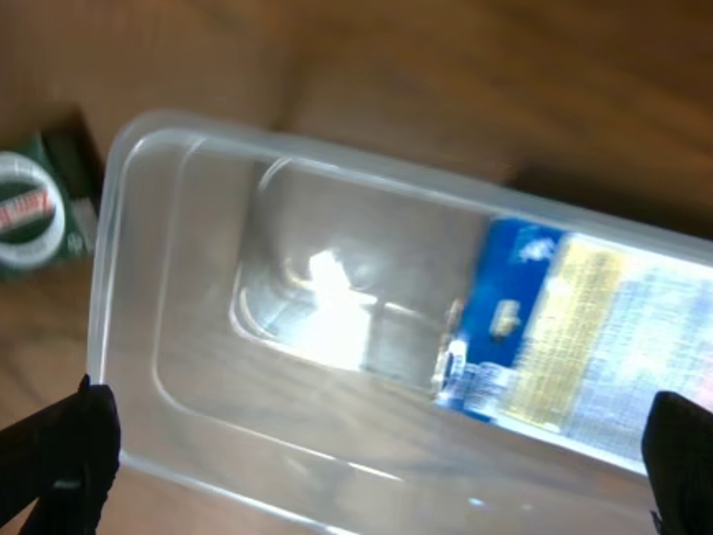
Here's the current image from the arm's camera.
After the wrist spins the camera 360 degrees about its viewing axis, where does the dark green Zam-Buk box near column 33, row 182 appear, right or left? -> left
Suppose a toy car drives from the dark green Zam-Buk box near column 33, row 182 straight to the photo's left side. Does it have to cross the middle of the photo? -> no
